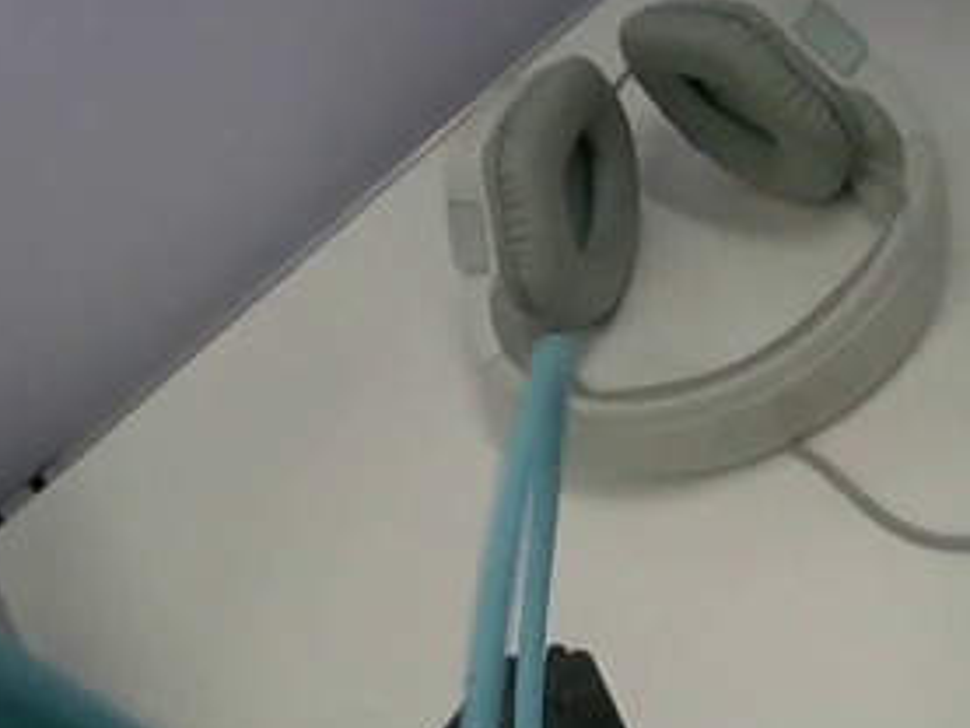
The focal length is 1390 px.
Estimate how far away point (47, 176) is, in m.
0.695
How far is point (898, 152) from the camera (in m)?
0.487
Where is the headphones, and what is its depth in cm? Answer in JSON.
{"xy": [765, 75], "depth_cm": 49.4}
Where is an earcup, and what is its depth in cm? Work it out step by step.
Position in the image: (562, 145)
Edges: (547, 66), (581, 326)
Size in pixels = √((581 - 547)² + (326 - 66)²) = 262 px
Real size ≈ 10.3 cm
Distance = focal length · real size / size in pixels = 1390 · 10.3 / 262 = 54.6 cm
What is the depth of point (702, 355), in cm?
53.3
